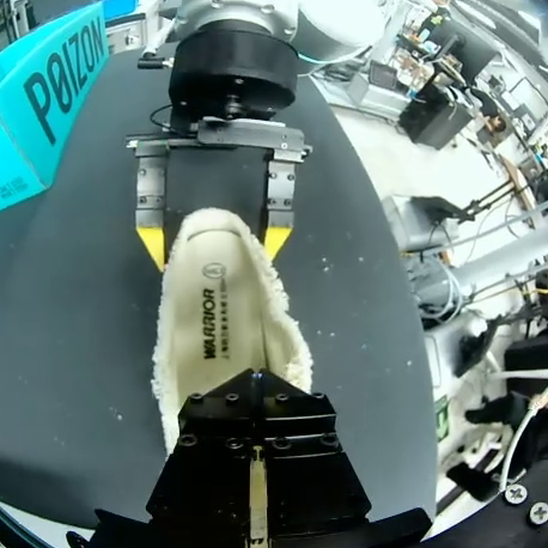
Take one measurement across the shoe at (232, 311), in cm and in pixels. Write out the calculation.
Physical span ≈ 9.1 cm
Edge pixels: (156, 343), (284, 291)
Span in pixels = √((284 - 156)² + (343 - 291)²) = 138 px
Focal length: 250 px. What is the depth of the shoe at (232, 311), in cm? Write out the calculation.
Depth = focal length × physical span / span in pixels = 250 × 9.1 / 138 = 16.5 cm
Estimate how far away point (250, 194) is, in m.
0.25
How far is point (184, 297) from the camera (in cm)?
17.3
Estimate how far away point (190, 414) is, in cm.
7.6
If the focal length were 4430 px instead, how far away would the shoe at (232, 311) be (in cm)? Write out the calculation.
Depth = focal length × physical span / span in pixels = 4430 × 9.1 / 138 = 292.1 cm
